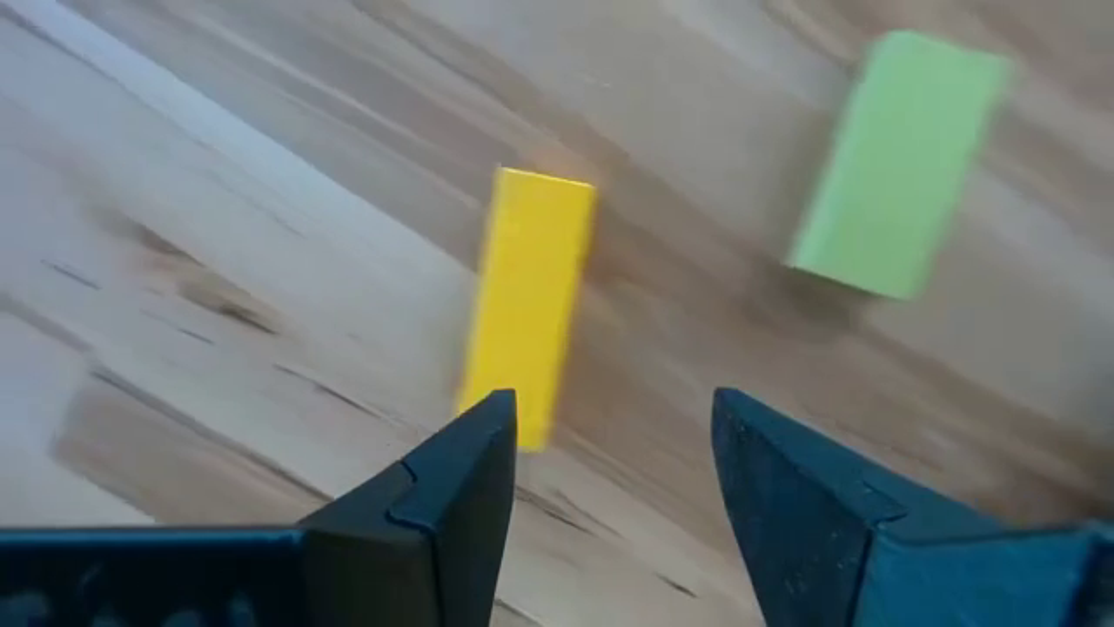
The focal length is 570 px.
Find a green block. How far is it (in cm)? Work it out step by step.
Position in the image: (911, 131)
Edges: (850, 283), (946, 44)
Apparent size = √((946 − 850)² + (283 − 44)²) = 258 px
Real size ≈ 6.1 cm
Depth = focal length × real size ÷ apparent size = 570 × 6.1 ÷ 258 = 13.5 cm
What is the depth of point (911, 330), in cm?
15.9
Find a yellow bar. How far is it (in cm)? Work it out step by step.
Position in the image: (540, 223)
Edges: (478, 302), (569, 317)
Apparent size = √((569 − 478)² + (317 − 302)²) = 92 px
Real size ≈ 2.5 cm
Depth = focal length × real size ÷ apparent size = 570 × 2.5 ÷ 92 = 15.5 cm
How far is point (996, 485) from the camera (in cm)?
16.4
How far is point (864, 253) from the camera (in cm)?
14.4
